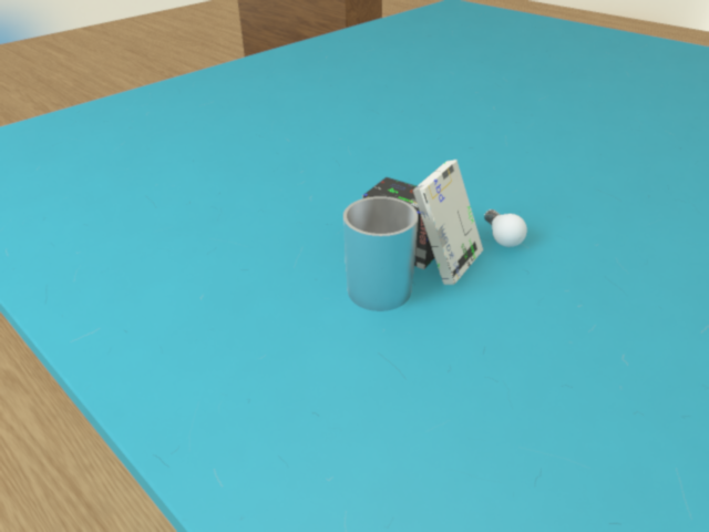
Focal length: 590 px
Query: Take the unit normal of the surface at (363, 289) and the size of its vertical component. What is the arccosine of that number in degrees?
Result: 88 degrees
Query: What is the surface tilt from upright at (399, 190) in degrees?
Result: 90 degrees
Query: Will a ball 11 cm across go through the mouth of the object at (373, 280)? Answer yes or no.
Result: no
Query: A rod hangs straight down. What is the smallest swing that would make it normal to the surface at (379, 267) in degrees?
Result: 89 degrees
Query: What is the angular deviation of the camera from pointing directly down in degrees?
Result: 53 degrees
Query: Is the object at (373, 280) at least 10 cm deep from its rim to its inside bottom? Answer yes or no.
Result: no
